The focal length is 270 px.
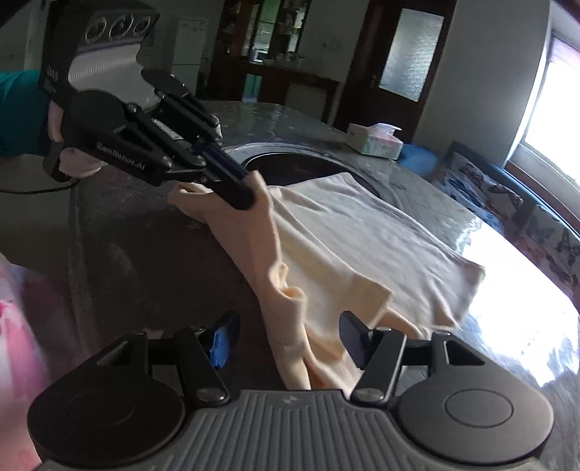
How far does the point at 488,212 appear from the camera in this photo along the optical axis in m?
1.35

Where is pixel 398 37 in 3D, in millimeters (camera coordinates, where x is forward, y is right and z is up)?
(1882, 1080, 2124)

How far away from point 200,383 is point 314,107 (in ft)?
9.72

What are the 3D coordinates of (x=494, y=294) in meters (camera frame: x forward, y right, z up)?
(0.299, 0.292, -0.061)

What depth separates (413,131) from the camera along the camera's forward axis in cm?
191.3

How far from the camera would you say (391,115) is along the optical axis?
7.104 feet

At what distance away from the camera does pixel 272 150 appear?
1.640 feet

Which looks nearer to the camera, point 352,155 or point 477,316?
point 477,316

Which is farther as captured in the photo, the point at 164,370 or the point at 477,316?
the point at 477,316

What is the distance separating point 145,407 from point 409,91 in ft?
9.26

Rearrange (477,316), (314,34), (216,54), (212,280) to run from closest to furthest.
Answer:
(212,280) → (477,316) → (314,34) → (216,54)

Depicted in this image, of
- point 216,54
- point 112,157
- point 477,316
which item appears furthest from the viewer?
point 216,54

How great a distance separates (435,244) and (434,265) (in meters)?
0.06

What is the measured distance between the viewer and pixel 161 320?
17.8 cm

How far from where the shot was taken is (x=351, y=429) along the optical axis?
1.69 inches

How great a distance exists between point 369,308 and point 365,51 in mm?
2764

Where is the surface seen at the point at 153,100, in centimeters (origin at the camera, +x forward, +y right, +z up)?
(16.3, -10.4, 11.6)

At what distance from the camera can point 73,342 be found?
139 mm

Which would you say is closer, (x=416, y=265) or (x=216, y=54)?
(x=416, y=265)

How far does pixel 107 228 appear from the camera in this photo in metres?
0.23

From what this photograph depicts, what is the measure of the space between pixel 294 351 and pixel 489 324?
0.867 ft

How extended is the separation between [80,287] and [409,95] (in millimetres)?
2773

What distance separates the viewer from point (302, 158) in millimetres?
501
